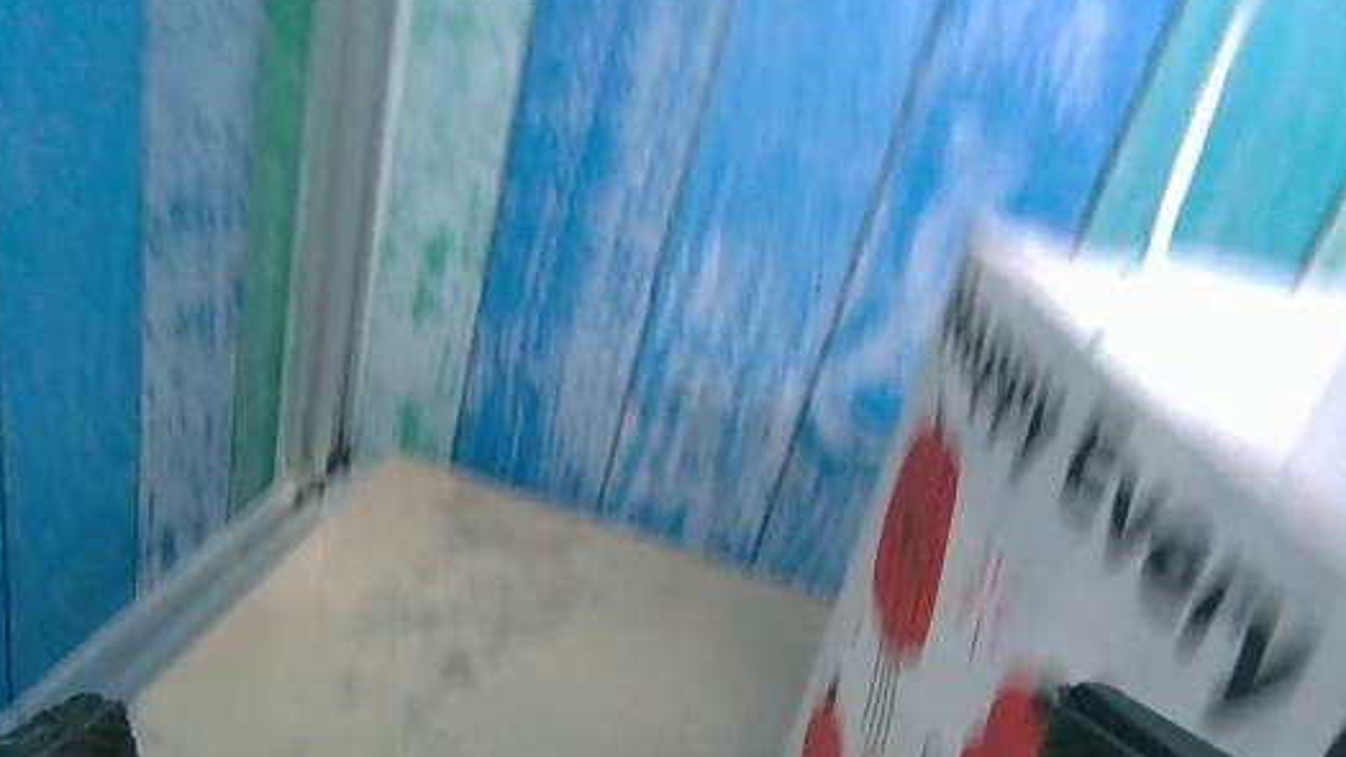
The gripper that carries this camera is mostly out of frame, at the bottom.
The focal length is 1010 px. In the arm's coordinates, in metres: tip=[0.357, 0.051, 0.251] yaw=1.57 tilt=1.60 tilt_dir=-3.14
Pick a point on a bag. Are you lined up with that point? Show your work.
Bag: at (1131, 491)
Where the gripper would land if lowered straight down: below the image
Error right in the image: about 0.094 m
Error up in the image: about 0.074 m
Image right, in the arm's axes = (cos(yaw), sin(yaw)) = (cos(1.57), sin(1.57)) = (0.001, 1.000)
Image up, in the arm's axes = (-sin(yaw), cos(yaw)) = (-1.000, 0.001)
Move = error right * image right + error up * image up = 0.094 * (0.001, 1.000) + 0.074 * (-1.000, 0.001) = (-0.074, 0.094) m
Target = tip + move = (0.357, 0.051) + (-0.074, 0.094) = (0.283, 0.145) m
Distance to move = sqrt((-0.074)^2 + 0.094^2) = 0.120 m
Lined up (within 0.02 m)? 0.120 >= 0.02, so no
